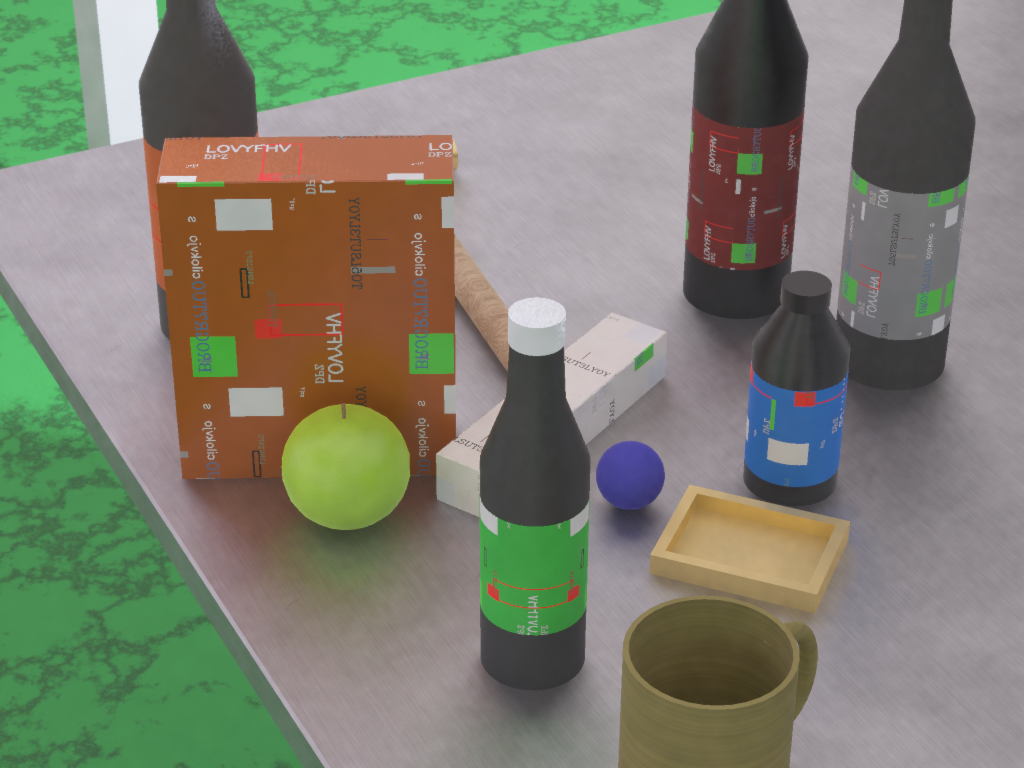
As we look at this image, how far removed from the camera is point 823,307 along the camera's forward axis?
1413mm

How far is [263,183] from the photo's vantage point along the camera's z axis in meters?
1.377

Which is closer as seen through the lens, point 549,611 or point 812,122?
point 549,611

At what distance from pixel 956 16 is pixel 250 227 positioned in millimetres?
905

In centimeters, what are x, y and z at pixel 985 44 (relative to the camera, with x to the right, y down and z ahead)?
(40.7, -29.2, 203.0)

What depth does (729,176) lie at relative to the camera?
1.596 metres

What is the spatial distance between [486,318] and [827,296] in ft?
0.948

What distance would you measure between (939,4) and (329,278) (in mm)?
411

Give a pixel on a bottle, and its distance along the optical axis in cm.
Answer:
(797, 396), 142.7 cm

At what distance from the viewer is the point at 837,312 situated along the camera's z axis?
1593 mm

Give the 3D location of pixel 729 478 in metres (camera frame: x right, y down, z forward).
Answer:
(0.138, 0.060, 1.497)

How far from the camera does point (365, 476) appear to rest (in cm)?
140.7

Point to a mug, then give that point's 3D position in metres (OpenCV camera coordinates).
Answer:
[716, 672], at (0.108, 0.153, 1.252)

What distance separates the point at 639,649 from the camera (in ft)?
4.004

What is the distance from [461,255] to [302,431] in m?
0.295

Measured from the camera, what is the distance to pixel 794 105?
1577 mm

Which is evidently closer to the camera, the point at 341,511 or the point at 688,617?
the point at 688,617

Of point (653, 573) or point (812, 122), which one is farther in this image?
point (812, 122)

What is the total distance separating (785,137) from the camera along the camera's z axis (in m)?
1.585
